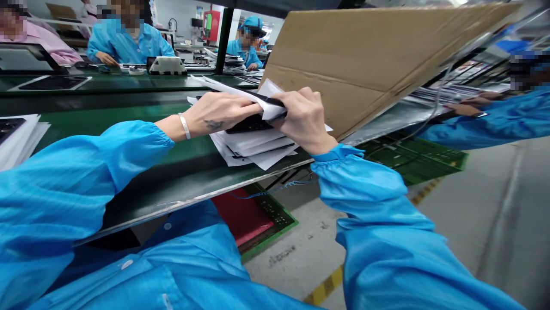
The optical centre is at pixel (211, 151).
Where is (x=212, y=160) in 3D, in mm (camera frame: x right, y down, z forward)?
(3, 27, 322)

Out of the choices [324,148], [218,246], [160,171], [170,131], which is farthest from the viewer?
[218,246]

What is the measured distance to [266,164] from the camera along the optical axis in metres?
0.316

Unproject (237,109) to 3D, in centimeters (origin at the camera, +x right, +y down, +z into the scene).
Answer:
(3.5, -7.3, 17.7)

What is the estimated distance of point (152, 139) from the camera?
0.174 m

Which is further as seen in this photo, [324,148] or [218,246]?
[218,246]

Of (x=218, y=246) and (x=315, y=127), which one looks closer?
(x=315, y=127)

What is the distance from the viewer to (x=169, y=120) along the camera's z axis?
0.199m

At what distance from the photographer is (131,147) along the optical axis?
15.5cm

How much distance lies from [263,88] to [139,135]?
0.419m

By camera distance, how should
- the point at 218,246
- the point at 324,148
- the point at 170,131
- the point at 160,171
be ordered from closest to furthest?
the point at 170,131 < the point at 324,148 < the point at 160,171 < the point at 218,246

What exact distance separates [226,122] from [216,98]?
0.044m

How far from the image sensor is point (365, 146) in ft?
3.585

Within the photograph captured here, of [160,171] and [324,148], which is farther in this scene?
[160,171]

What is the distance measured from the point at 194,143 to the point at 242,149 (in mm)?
140

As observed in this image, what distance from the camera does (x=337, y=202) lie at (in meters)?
0.262

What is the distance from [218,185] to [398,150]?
63.01 inches

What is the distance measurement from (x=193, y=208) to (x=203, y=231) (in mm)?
81

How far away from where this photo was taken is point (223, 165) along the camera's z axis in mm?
320

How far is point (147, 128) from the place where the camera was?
0.557ft

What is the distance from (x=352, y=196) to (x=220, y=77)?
120.3cm

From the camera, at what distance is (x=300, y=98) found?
0.677ft

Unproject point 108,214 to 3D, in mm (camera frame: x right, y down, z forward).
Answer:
(-157, 126, 207)
